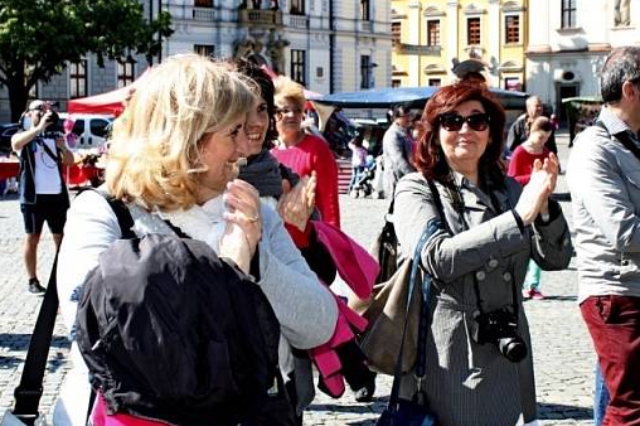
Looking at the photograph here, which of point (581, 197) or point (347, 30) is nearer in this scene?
point (581, 197)

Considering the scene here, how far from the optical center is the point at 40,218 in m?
11.1

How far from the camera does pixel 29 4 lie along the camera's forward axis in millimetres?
41676

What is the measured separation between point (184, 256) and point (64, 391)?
59 centimetres

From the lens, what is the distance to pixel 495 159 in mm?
3972

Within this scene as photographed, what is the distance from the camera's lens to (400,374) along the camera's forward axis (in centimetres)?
381

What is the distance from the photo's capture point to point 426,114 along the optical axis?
3.94 meters

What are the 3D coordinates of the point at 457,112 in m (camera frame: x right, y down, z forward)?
(0.47, -0.34, 3.87)

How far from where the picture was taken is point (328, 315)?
8.93 ft

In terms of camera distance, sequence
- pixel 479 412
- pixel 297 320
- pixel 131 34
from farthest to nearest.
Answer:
1. pixel 131 34
2. pixel 479 412
3. pixel 297 320

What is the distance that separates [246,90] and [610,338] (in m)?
2.29

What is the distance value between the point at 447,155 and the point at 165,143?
162 centimetres

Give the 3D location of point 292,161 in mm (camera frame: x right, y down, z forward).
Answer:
(-150, -284, 6394)

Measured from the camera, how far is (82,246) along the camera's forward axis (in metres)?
2.51

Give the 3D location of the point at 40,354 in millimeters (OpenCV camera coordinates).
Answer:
(-645, 328, 2678)

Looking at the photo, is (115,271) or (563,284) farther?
(563,284)

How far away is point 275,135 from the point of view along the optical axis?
182 inches

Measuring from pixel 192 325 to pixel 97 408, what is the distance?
38 cm

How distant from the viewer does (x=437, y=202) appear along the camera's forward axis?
388 cm

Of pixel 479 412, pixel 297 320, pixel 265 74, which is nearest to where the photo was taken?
pixel 297 320

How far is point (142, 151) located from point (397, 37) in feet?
234

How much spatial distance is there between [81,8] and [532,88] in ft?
101
